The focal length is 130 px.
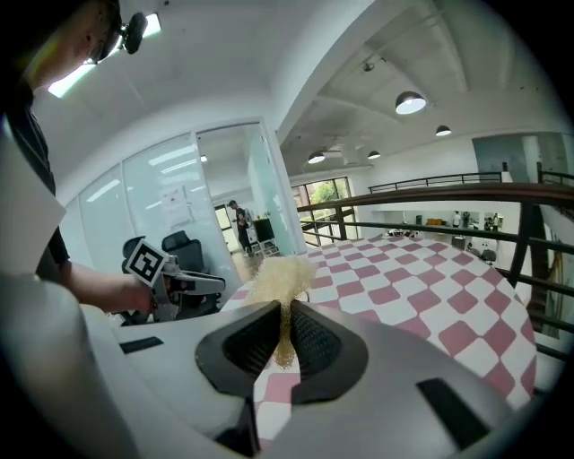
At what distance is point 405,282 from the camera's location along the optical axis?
1.045 feet

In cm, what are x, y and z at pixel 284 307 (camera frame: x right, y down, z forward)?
(-0.2, 6.0, 10.1)

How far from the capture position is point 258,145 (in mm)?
1757

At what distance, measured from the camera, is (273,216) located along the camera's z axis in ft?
7.764

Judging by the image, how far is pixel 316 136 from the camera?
13.577ft

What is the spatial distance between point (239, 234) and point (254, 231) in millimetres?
408

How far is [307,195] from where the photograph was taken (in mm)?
5602

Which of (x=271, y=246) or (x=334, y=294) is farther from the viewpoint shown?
(x=271, y=246)

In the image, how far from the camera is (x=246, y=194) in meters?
4.042

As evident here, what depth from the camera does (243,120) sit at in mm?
1441

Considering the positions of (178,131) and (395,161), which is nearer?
(178,131)

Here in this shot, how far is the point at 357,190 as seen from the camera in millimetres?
5927

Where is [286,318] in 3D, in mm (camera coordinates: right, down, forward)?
(-1, 71, 100)

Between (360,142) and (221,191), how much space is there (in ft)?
17.200

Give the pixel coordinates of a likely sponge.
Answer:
[282, 273]

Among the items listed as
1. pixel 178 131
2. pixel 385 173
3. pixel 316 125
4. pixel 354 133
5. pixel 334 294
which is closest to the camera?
pixel 334 294

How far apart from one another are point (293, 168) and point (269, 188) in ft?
9.040

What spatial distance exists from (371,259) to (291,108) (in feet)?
5.549
